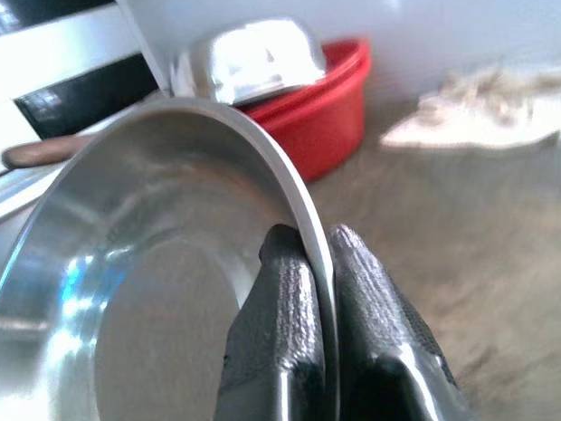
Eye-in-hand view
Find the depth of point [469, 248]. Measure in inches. Depth: 9.9 in.
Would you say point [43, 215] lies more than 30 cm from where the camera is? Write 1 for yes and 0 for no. 0
